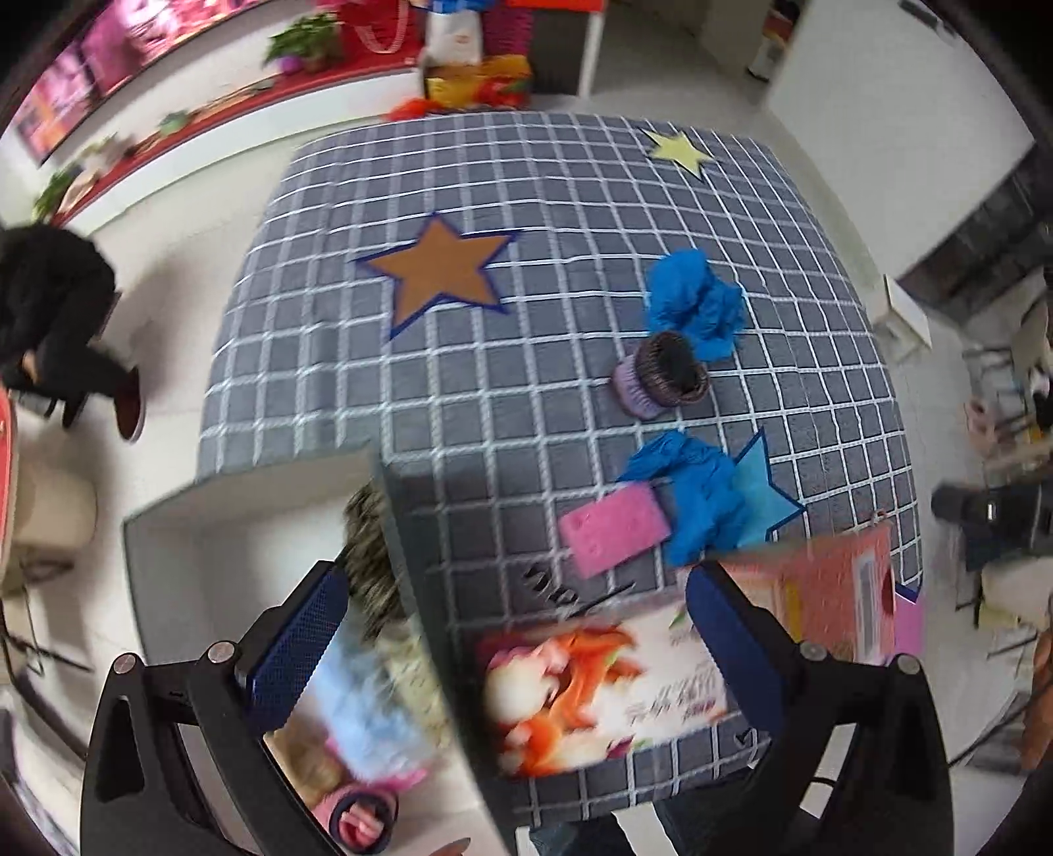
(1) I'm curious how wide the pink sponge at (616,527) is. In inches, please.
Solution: about 1.8 in
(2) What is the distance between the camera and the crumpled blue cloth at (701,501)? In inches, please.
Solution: about 9.7 in
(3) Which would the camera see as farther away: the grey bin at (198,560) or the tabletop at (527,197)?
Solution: the tabletop
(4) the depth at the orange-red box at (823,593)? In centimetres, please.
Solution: about 13.8 cm
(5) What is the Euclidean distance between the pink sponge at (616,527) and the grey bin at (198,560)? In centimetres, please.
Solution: about 33.2 cm
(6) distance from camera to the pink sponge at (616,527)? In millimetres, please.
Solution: about 269 mm
